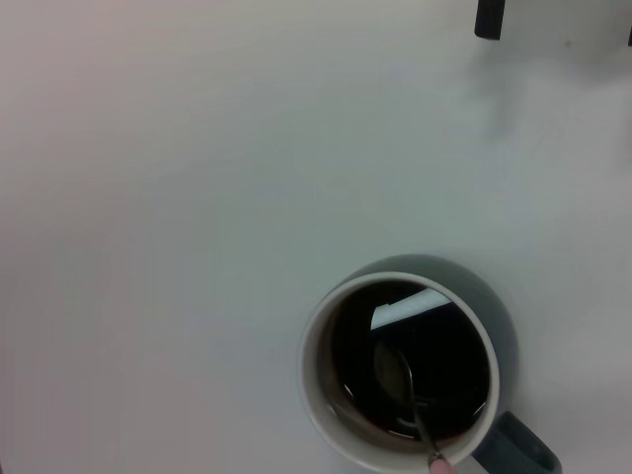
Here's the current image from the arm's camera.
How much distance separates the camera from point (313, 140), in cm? about 33.9 centimeters
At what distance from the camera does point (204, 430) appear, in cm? about 35.6 centimeters
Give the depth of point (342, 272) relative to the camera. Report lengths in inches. about 13.1 inches
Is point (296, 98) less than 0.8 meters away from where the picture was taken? yes
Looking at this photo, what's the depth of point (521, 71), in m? about 0.305 meters
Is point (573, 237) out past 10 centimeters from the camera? yes
